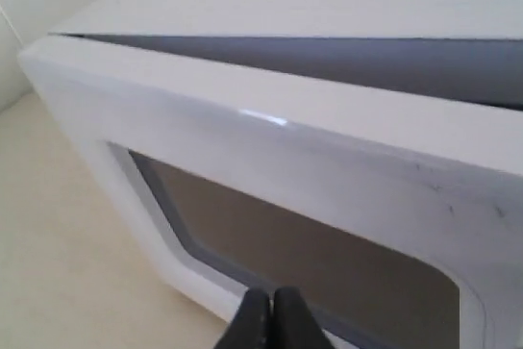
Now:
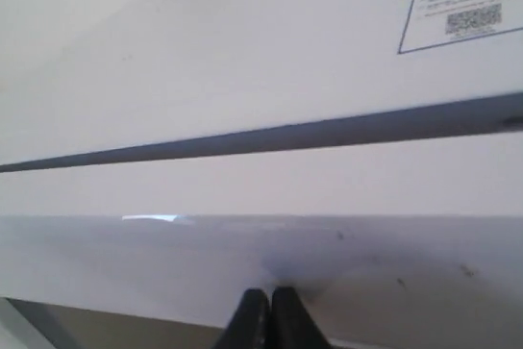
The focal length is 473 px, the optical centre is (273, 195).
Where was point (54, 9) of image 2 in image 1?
out of view
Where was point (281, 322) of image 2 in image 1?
on the gripper
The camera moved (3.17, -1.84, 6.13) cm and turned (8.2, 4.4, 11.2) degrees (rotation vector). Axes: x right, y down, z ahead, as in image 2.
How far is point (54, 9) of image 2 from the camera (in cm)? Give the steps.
Same point in image 1: out of view, so can't triangulate
Estimated depth ≈ 52.2 cm
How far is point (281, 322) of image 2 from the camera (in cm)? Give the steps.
Same point in image 1: it moves with the camera, so can't triangulate
Estimated depth ≈ 9.7 cm
